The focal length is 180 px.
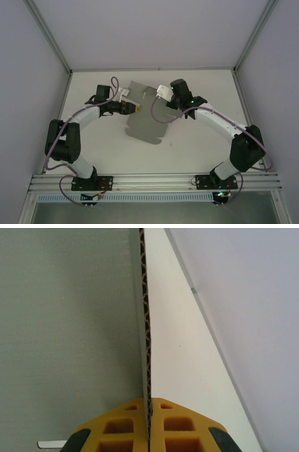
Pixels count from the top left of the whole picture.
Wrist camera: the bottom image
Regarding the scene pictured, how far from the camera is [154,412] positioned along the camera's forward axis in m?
0.076

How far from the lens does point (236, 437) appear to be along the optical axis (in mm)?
464

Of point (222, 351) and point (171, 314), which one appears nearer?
point (171, 314)

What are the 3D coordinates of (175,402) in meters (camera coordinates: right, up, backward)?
(0.049, -0.122, -0.354)

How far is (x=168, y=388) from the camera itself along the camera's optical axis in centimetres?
34.8

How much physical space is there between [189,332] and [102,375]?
1.116ft

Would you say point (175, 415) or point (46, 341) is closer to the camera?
point (175, 415)

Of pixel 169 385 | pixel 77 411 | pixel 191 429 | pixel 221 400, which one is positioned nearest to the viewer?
pixel 191 429

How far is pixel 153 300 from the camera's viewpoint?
0.359 m

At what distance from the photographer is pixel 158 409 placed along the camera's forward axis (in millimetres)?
78

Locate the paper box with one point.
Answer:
(70, 321)

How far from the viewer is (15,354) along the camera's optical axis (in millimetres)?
93

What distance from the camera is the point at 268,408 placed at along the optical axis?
0.460m

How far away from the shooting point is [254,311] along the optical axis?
15.26 inches

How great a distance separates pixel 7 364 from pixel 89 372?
0.141 ft

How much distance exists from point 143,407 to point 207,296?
424 mm

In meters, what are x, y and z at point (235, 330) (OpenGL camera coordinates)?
(0.206, 0.021, -0.440)

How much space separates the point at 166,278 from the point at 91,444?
14.93 inches
